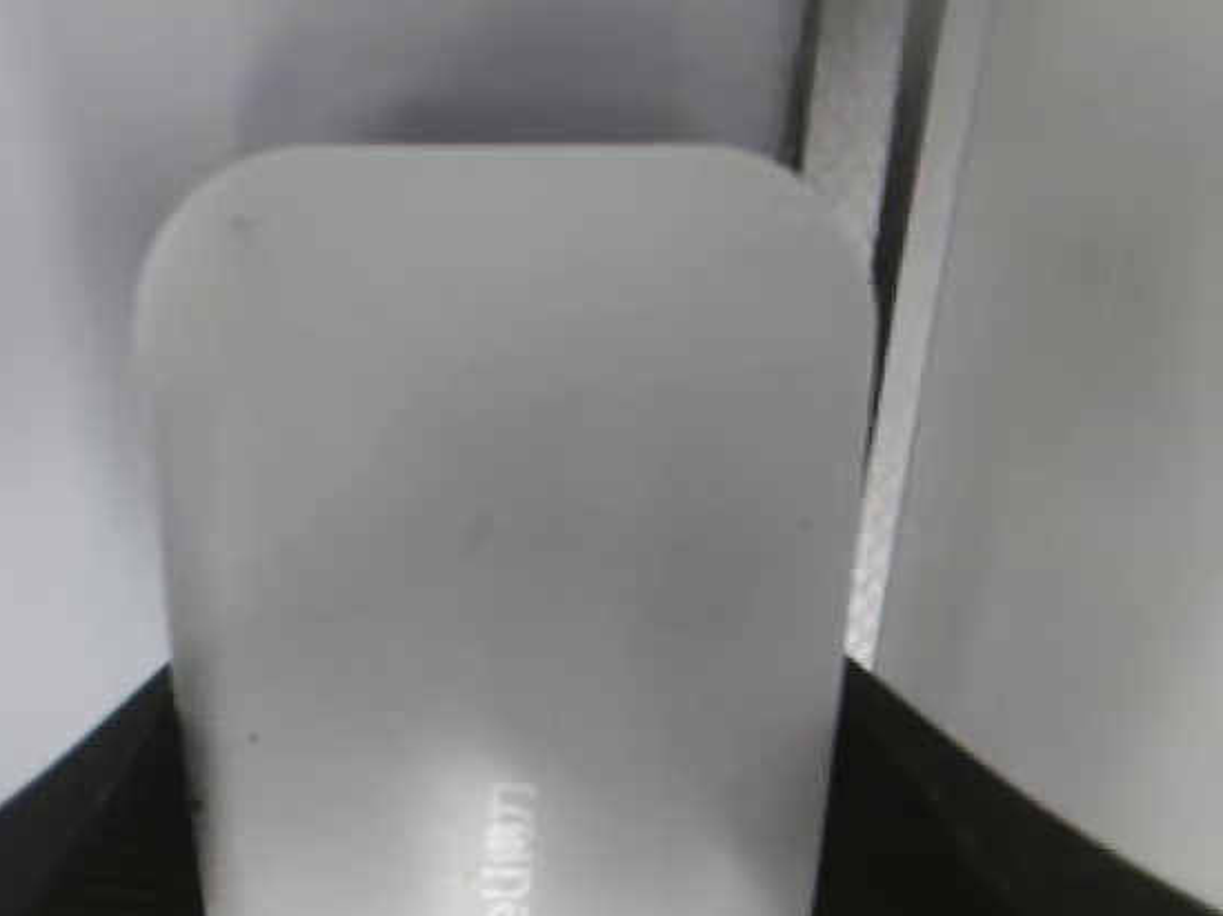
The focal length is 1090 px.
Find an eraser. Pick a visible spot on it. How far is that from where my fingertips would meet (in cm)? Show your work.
Where the fingertips would meet: pixel (505, 721), depth ≈ 12.1 cm
Eraser: pixel (501, 512), depth ≈ 9.4 cm
Ahead = object depth − fingertip depth = 9.4 − 12.1 = -2.7 cm
Right of the fingertips ≈ 0.0 cm
Down from the fingertips ≈ -2.4 cm
Straight-line distance = √(ahead² + right² + down²) = √((-2.7)² + 0.0² + (-2.4)²) = 3.6 cm
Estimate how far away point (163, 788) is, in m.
0.094
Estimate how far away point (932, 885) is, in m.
0.081
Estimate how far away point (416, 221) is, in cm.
8.6
